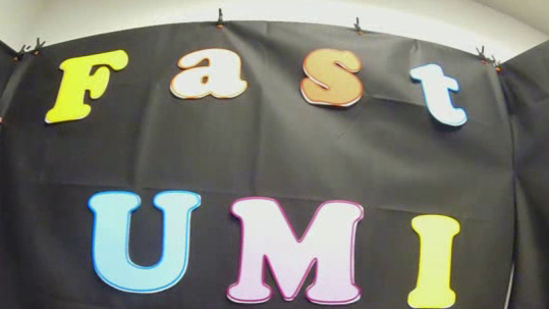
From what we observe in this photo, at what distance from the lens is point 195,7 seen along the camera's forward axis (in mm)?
1198

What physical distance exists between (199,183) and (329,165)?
1.172 feet

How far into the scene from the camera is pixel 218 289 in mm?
751

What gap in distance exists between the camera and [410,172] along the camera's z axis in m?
0.913

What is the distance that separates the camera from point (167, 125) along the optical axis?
0.950 m

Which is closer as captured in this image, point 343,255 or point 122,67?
point 343,255

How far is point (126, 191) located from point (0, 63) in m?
0.928

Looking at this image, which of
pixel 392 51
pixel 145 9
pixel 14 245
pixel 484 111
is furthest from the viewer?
pixel 145 9

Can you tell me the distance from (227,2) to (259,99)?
0.577 metres

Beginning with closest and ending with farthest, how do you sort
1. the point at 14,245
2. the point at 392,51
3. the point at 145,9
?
the point at 14,245 < the point at 392,51 < the point at 145,9

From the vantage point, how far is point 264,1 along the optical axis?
1.207 m

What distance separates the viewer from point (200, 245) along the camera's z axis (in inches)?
31.39

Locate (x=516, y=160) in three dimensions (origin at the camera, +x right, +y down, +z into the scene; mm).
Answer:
(804, -48, 907)

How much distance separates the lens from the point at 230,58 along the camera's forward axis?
1067 mm

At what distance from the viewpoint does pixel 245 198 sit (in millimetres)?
864

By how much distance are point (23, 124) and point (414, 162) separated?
4.197ft

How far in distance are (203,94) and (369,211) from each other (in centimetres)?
62.1

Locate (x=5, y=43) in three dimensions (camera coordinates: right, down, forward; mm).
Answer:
(-1112, -688, 1044)

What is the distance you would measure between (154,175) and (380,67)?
0.808m

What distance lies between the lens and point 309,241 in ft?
2.702

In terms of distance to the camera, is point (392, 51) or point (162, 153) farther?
point (392, 51)

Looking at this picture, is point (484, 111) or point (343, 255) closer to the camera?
point (343, 255)

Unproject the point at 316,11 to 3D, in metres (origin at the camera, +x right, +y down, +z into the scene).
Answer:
(0.169, -0.647, 1.181)
